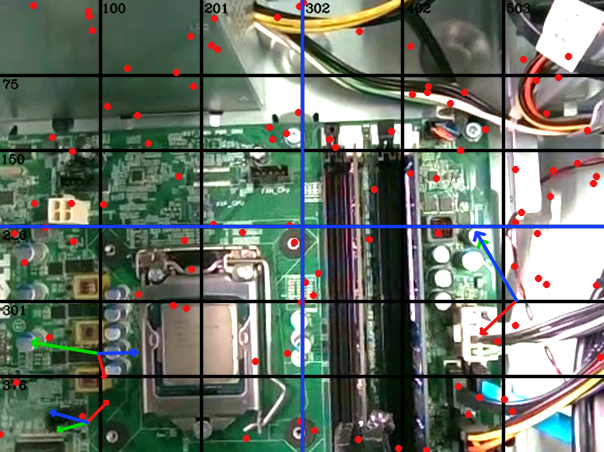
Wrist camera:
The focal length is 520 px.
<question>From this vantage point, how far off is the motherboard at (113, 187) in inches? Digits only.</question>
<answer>8.5</answer>
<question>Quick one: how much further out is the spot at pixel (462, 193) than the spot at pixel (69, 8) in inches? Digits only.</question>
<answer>2.6</answer>
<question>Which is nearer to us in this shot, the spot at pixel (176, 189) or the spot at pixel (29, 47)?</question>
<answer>spot at pixel (29, 47)</answer>
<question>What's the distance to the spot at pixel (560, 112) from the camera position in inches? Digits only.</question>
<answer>7.4</answer>
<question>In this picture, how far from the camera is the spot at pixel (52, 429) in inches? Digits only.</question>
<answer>8.2</answer>
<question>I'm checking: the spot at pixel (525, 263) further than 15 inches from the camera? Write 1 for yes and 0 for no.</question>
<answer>0</answer>
